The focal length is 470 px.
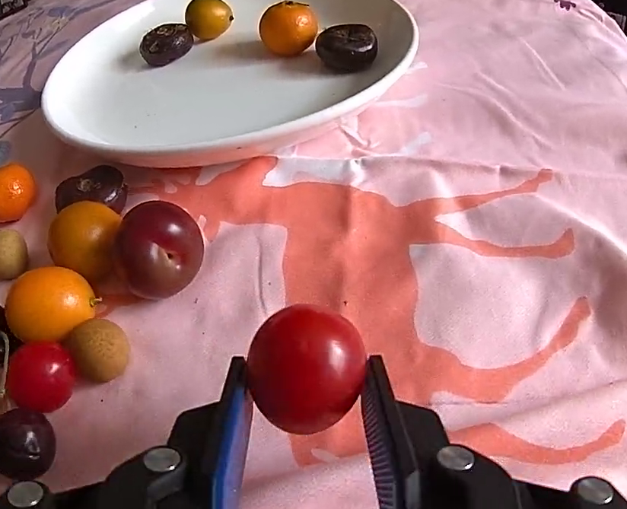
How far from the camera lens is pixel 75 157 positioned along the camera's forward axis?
0.266 m

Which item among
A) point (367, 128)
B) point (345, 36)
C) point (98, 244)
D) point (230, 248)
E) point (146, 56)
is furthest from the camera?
point (146, 56)

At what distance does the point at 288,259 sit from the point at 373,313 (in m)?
0.046

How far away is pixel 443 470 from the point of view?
71 millimetres

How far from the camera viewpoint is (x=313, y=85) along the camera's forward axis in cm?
28.2

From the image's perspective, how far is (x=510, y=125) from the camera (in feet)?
0.815

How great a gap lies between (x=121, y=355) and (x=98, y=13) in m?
0.433

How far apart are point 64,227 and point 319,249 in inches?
4.56

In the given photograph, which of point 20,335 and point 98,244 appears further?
point 98,244

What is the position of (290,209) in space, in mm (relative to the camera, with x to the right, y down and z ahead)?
(-11, -21, 223)

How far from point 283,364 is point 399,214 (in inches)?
4.98

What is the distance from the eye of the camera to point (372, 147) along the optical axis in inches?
9.68

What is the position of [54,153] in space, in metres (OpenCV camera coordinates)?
(-0.172, -0.067, 0.272)

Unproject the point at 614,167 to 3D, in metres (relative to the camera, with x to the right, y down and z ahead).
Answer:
(0.169, -0.048, 0.220)

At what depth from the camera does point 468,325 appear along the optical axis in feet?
0.573

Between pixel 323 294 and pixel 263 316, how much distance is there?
0.086ft

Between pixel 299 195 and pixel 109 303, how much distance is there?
4.08 inches

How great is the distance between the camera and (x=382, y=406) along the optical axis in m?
0.094

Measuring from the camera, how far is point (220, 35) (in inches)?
13.20

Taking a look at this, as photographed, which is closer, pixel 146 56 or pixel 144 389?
pixel 144 389

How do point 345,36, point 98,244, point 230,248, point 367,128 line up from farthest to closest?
point 345,36
point 367,128
point 230,248
point 98,244

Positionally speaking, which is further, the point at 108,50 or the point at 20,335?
the point at 108,50

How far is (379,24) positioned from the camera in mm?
303
